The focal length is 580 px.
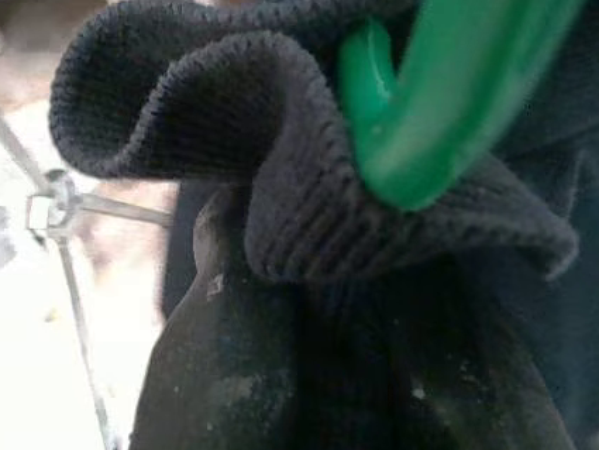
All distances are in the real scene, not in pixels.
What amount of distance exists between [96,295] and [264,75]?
0.88m

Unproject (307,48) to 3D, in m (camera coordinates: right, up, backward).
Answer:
(0.001, 0.020, -0.063)

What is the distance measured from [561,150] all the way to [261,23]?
1.83 inches

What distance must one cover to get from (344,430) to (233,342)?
0.051 feet

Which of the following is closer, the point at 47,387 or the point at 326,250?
the point at 326,250

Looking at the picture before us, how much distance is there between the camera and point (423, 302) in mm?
67

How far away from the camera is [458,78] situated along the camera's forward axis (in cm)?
5.7

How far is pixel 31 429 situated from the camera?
77.7 centimetres

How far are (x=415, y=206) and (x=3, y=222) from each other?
107.3 cm

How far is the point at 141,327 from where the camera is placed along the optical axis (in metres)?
0.84

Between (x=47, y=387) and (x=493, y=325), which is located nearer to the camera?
(x=493, y=325)

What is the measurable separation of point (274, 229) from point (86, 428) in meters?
0.81

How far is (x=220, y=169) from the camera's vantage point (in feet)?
0.23

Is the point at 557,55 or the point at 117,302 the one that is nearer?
the point at 557,55

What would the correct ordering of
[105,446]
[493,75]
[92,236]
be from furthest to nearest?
[92,236] > [105,446] > [493,75]

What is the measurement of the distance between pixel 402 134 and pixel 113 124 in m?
0.04

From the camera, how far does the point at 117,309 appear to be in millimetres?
861

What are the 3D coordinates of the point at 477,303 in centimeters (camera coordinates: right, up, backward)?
(2.1, -0.9, -6.8)

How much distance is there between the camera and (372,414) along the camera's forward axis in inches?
2.53

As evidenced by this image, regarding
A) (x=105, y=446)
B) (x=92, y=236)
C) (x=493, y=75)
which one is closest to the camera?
(x=493, y=75)

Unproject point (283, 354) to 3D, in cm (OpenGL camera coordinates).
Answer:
(-0.2, -1.4, -6.2)

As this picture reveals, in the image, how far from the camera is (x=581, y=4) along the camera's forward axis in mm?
68

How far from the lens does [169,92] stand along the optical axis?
0.201ft
